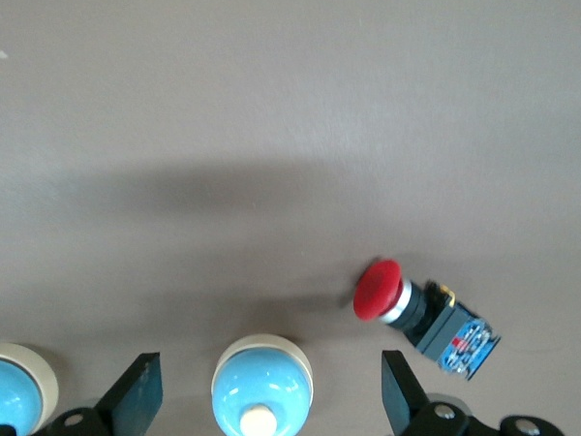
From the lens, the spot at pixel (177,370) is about 9 inches away.
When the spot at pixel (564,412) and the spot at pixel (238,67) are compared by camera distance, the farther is the spot at pixel (564,412).
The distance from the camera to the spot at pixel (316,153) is 9 inches.
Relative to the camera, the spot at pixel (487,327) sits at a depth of 8 inches.
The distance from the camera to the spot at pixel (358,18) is 8 inches.
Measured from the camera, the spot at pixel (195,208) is 9 inches away.
